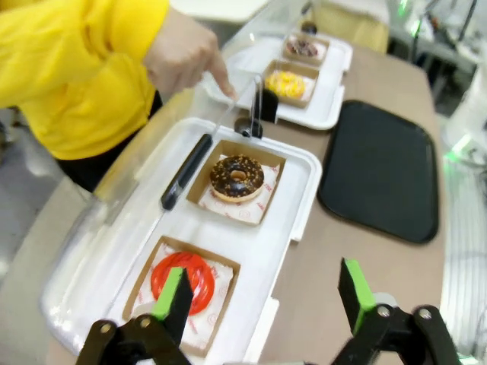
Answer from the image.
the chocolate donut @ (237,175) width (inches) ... 3.6
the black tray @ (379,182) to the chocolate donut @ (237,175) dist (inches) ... 11.1
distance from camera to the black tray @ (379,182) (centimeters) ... 50.5
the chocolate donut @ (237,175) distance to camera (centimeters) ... 47.7
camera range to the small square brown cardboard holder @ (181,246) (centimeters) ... 40.0
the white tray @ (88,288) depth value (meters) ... 0.248
